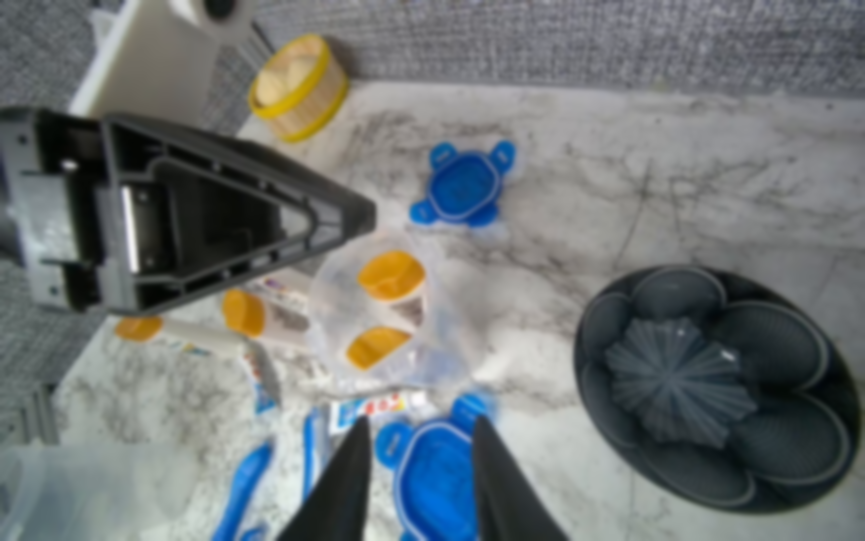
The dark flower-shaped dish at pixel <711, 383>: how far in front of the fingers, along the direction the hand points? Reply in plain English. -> 7.6cm ahead.
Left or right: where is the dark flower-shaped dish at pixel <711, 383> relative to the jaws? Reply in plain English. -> From what I can see, right.
